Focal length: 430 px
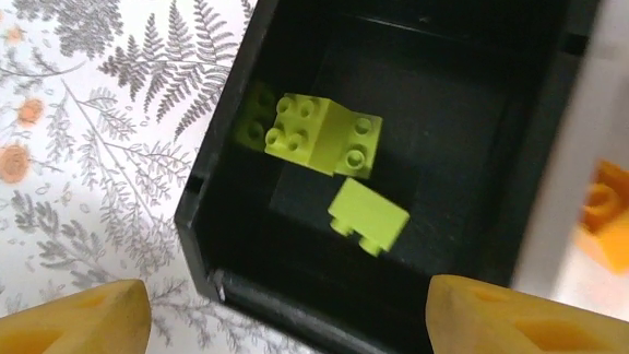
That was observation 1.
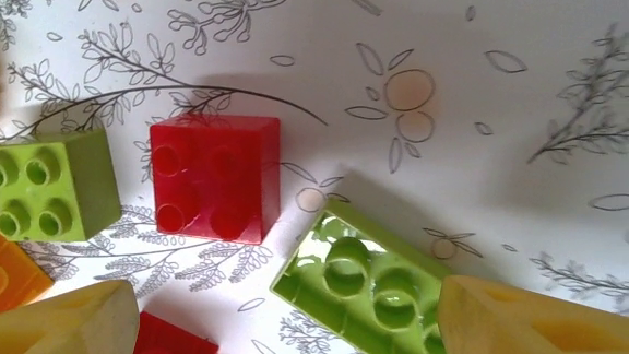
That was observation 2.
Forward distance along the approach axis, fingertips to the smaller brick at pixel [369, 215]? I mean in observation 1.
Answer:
3.5 in
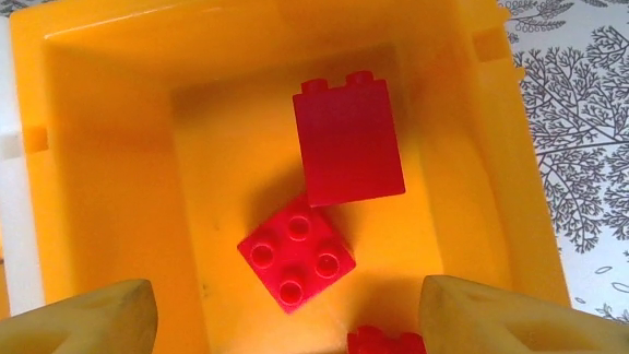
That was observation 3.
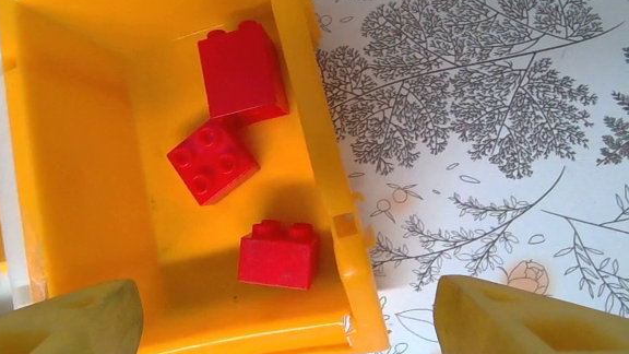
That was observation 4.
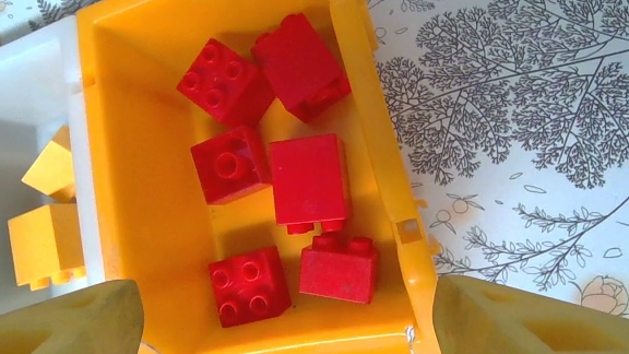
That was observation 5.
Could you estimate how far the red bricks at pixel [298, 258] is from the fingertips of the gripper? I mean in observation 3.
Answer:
2.3 in
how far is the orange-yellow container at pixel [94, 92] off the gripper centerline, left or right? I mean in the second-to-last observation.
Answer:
left 3.6 in
